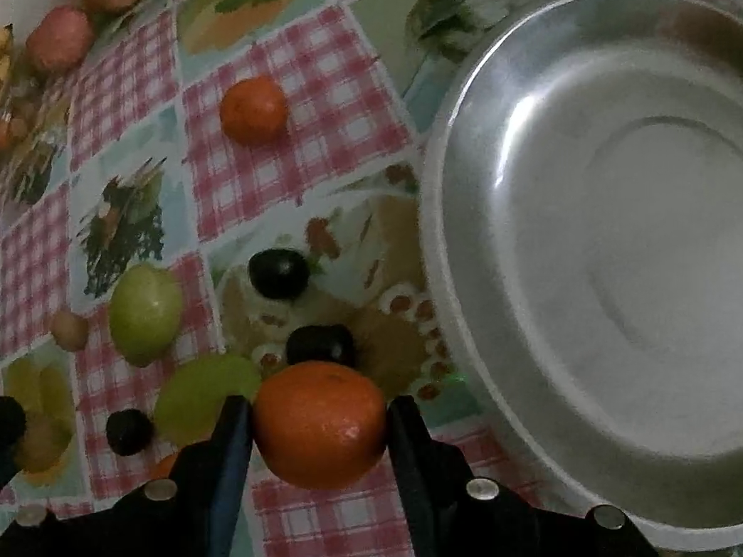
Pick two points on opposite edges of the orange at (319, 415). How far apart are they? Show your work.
Actual span ≈ 3.6 cm
Opposite edges: (319, 361), (319, 490)
Span in the image = 490 - 361 = 129 px
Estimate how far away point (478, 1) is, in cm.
18.8
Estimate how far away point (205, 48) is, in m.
0.267
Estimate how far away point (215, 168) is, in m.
0.237
